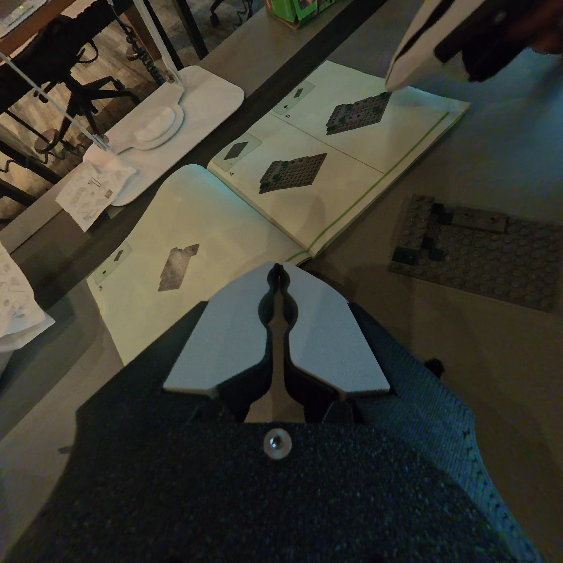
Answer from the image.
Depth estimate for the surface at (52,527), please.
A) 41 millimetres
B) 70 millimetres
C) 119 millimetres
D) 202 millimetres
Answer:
A)
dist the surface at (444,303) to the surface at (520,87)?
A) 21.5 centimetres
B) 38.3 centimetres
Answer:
A)
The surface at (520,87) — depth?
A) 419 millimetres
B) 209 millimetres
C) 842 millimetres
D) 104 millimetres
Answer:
B)
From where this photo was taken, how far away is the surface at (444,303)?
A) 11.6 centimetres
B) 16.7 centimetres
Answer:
B)
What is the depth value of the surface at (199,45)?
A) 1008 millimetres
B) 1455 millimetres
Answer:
B)
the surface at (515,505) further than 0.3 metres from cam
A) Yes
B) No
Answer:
B)
